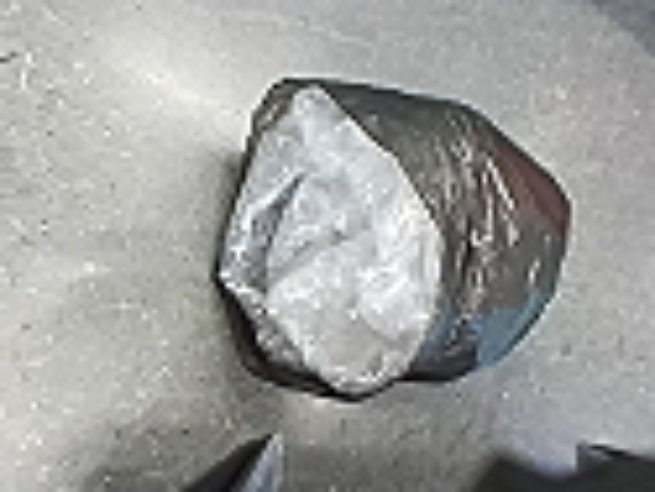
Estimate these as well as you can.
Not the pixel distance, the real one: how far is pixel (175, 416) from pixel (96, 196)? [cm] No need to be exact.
24 cm

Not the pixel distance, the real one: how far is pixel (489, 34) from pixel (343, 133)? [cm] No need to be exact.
45 cm

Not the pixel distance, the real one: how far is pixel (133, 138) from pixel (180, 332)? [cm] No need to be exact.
20 cm

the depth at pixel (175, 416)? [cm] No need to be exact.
49 cm

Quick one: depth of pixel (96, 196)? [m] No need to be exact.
0.47 m

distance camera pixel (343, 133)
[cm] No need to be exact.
36 cm

